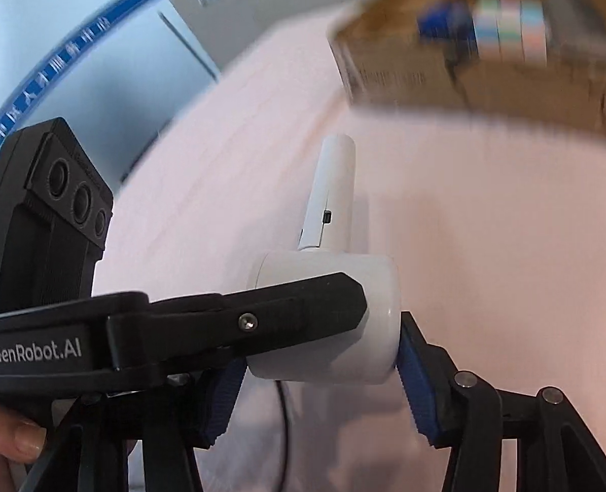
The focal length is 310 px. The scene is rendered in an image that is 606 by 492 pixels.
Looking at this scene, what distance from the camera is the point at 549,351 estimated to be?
0.439 feet

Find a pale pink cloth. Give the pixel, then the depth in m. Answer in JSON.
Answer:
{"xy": [524, 264], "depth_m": 0.167}

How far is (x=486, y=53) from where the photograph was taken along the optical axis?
7.47 inches

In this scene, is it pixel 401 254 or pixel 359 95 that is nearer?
pixel 401 254

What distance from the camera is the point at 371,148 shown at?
0.284 metres

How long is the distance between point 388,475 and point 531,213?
0.200 meters

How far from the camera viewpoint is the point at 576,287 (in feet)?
0.460

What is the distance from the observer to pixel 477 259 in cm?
18.7

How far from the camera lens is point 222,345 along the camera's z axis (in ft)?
0.236

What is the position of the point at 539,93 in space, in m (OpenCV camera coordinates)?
(0.195, -0.125, 0.180)

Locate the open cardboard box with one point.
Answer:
[524, 51]

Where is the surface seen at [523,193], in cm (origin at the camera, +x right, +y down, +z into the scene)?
(16.4, -3.8, 18.9)

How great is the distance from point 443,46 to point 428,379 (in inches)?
10.18

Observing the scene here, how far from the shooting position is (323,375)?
0.351 feet

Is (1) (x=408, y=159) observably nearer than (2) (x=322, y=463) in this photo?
No

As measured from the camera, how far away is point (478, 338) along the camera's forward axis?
0.533 ft

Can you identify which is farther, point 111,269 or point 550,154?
point 111,269

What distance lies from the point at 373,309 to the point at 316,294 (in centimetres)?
2.6
